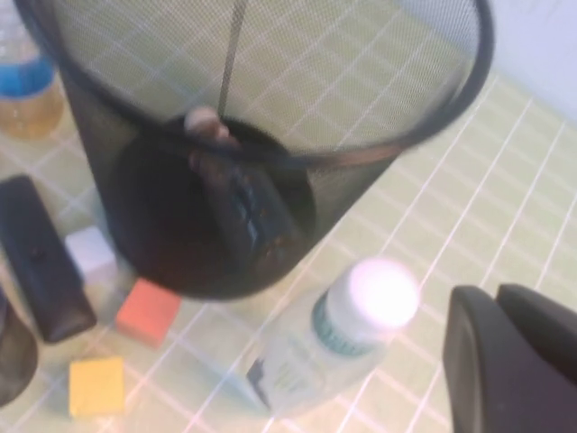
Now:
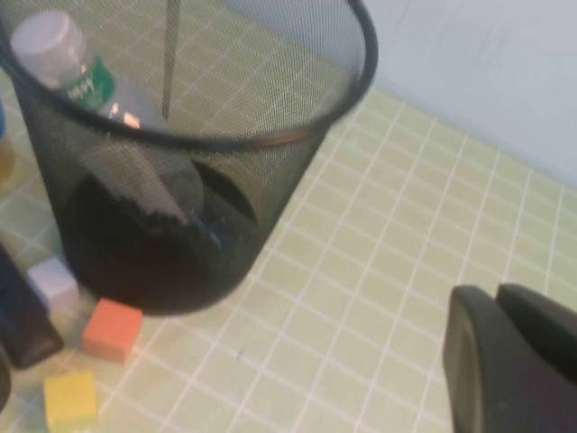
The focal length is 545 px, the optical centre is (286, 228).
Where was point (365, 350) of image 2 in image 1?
[418, 364]
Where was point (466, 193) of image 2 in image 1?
[555, 193]
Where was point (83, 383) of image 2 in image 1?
[111, 373]
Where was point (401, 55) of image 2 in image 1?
[504, 23]
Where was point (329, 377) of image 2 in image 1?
[375, 390]
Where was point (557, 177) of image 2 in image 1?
out of view
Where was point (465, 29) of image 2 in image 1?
out of view
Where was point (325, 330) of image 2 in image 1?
hidden
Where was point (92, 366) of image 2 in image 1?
[123, 348]
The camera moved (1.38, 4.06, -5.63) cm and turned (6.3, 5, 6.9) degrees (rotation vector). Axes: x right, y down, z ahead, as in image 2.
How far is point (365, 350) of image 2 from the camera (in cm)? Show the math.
In image 1: (418, 364)
Lens distortion: small
Without the rotation = (418, 364) rotated by (-6.3, -5, -6.9) degrees = (391, 412)
Disparity in y = 412 - 350 = 62 px
Pixels from centre = 412 - 228 = 184 px
Depth = (focal length * move down - pixels from centre * move ahead) / disparity = (545 * 4.06 - 184 * (-5.63)) / 62 = (2212.7 - (-1035.92)) / 62 = 3248.62 / 62 = 52.4 cm
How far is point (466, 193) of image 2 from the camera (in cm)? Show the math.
In image 1: (555, 193)
Lens distortion: small
Without the rotation = (555, 193) rotated by (-6.3, -5, -6.9) degrees = (495, 225)
Disparity in y = 225 - 193 = 32 px
Pixels from centre = 225 - 228 = -3 px
Depth = (focal length * move down - pixels from centre * move ahead) / disparity = (545 * 4.06 - (-3) * (-5.63)) / 32 = (2212.7 - 16.89) / 32 = 2195.81 / 32 = 68.6 cm
